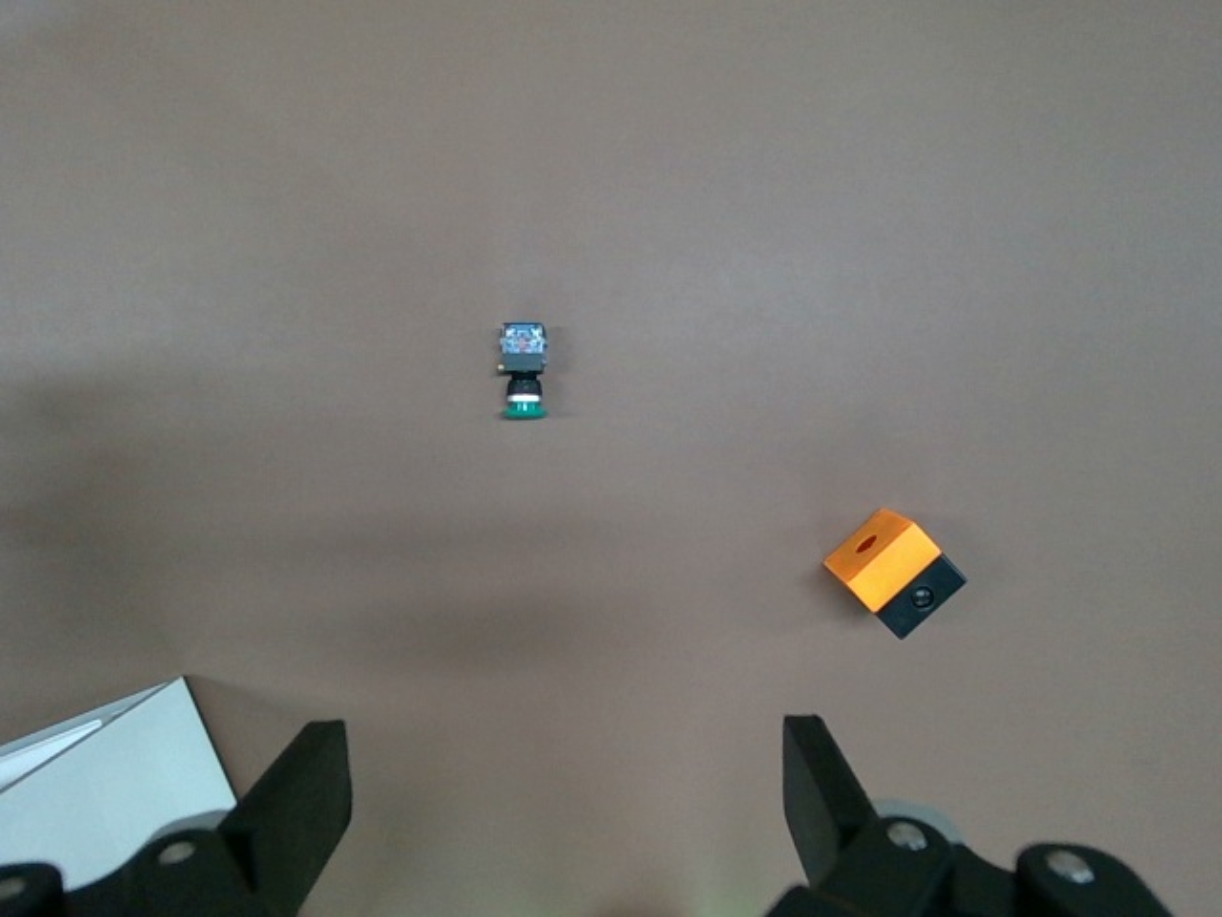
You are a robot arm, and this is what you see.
will need to grip the orange block, how wide is it
A rough figure will do.
70 mm

